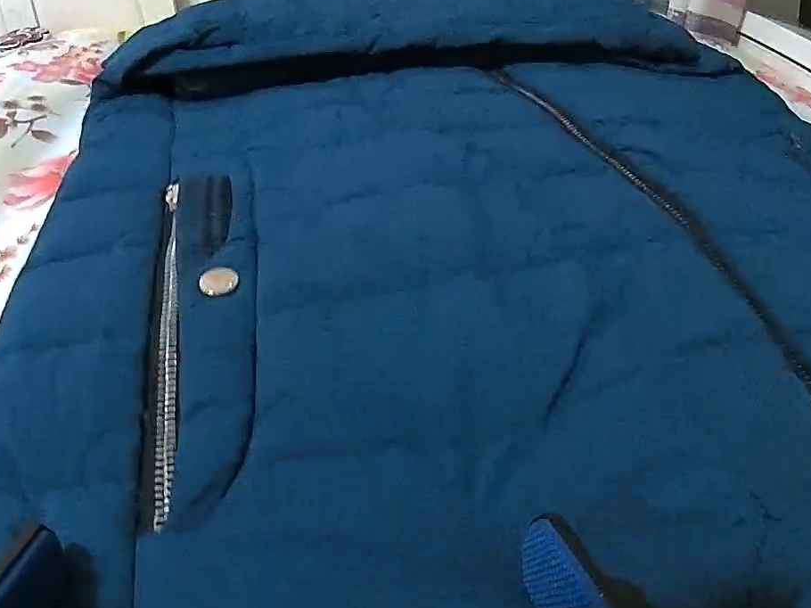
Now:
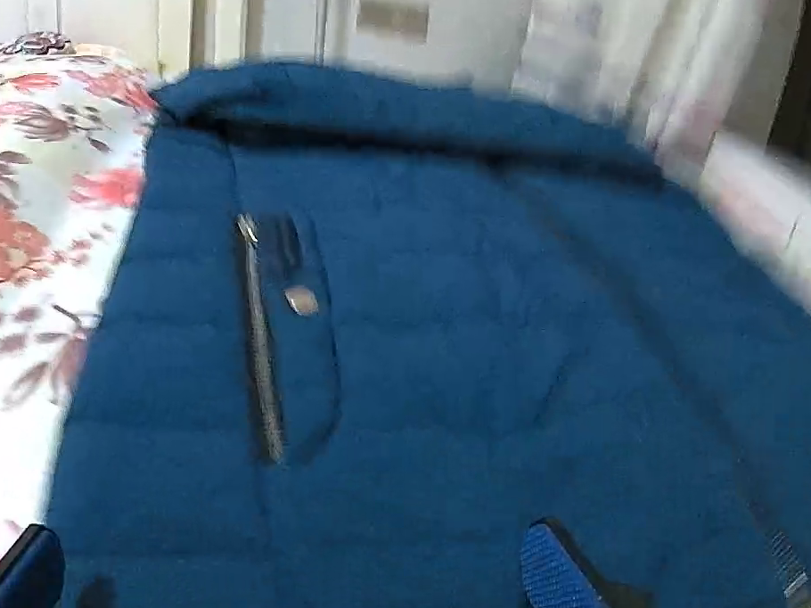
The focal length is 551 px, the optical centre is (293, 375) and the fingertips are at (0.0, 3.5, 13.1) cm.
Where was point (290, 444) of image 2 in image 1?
[179, 500]
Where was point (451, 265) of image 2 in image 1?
[428, 201]
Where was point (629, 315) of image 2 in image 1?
[675, 228]
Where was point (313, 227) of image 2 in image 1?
[252, 184]
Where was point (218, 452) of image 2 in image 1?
[91, 519]
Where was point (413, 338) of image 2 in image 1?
[366, 313]
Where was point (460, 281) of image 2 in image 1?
[438, 222]
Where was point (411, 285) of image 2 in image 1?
[371, 238]
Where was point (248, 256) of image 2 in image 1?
[169, 236]
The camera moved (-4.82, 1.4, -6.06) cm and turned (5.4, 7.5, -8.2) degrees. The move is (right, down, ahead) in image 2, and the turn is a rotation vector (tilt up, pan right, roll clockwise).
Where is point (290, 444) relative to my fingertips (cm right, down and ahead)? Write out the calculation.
Same point in image 1: (179, 500)
Lens distortion: small
Without the rotation = (179, 500) rotated by (-5.4, -7.5, 8.2) degrees = (75, 538)
Disparity in x = 75 - 290 = -215 px
Pixels from centre = 75 - 293 = -218 px
Depth = (focal length × move right - pixels from centre × move ahead) / disparity = (551 × (-4.82) - (-218) × (-6.06)) / (-215) = (-2655.82 - 1321.08) / (-215) = -3976.9 / (-215) = 18.5 cm
Right of the camera = (x - centre x) × depth / focal length = (290 - 293) × 18.5 / 551 = -0.1 cm
Down from the camera = (y - centre y) × depth / focal length = (444 - 375) × 18.5 / 551 = 2.3 cm
From the fingertips = (right, down, depth) - fingertips = (-0.1, 2.3, 18.5) - (0.0, 3.5, 13.1) = (-0.1, -1.2, 5.4) cm
Between the fingers? no
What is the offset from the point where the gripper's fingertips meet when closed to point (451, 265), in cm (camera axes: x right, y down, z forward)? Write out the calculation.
Same point in image 1: (428, 201)
Lens distortion: small
Without the rotation = (428, 201) rotated by (-5.4, -7.5, 8.2) degrees = (370, 275)
Disparity in x = 370 - 451 = -81 px
Pixels from centre = 370 - 293 = 77 px
Depth = (focal length × move right - pixels from centre × move ahead) / disparity = (551 × (-4.82) - 77 × (-6.06)) / (-81) = (-2655.82 - (-466.62)) / (-81) = -2189.2 / (-81) = 27.0 cm
Right of the camera ≈ 8.1 cm
Down from the camera ≈ -5.7 cm
From the fingertips = (right, down, depth) - fingertips = (8.1, -5.7, 27.0) - (0.0, 3.5, 13.1) = (8.1, -9.2, 13.9) cm
Between the fingers? no
